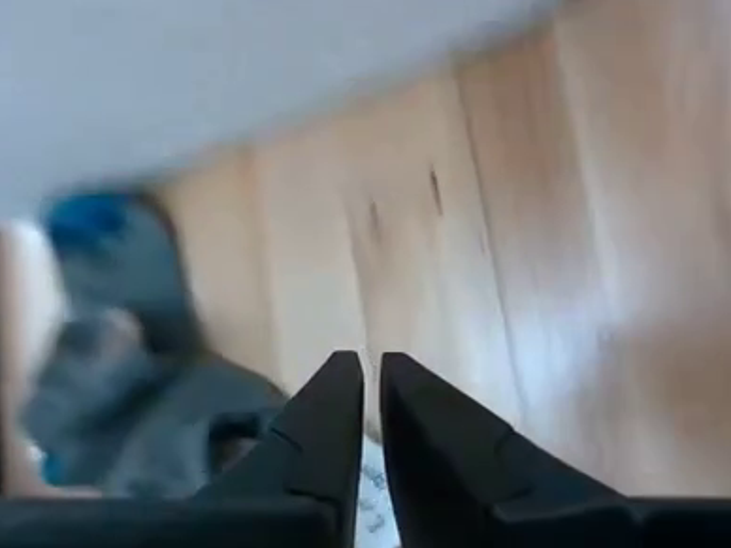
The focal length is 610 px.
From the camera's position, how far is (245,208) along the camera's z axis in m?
0.265

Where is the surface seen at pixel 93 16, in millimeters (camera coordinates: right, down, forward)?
(-71, -67, 152)

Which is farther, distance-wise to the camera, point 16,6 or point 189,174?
point 189,174

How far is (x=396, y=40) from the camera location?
0.679 feet

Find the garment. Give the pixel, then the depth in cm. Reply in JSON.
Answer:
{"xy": [140, 417], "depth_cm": 25.9}

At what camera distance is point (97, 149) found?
9.73 inches

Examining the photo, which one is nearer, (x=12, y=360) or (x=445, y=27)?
(x=445, y=27)

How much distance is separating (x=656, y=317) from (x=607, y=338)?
1.5cm

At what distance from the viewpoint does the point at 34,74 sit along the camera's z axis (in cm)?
17.5

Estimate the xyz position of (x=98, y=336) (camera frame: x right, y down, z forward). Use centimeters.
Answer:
(-11.8, 2.7, 26.1)

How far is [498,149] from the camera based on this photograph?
210 mm

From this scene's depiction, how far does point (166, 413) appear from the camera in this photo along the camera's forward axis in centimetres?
24.6

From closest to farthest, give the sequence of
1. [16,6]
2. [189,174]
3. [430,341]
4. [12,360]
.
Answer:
[16,6] → [430,341] → [189,174] → [12,360]

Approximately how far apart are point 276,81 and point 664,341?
153 mm

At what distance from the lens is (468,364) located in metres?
0.212

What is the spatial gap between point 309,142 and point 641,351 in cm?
14.4

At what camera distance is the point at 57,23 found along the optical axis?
0.152 metres

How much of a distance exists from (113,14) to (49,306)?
0.766 feet
